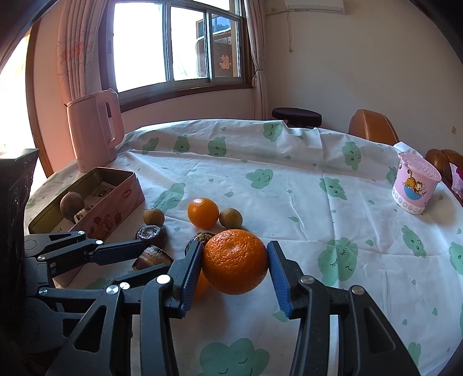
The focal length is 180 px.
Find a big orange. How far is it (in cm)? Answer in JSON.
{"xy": [235, 260], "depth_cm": 10.1}
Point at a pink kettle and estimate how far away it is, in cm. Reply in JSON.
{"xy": [95, 130], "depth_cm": 34.1}
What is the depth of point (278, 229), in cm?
19.9
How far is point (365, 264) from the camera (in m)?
0.14
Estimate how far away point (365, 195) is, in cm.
24.4
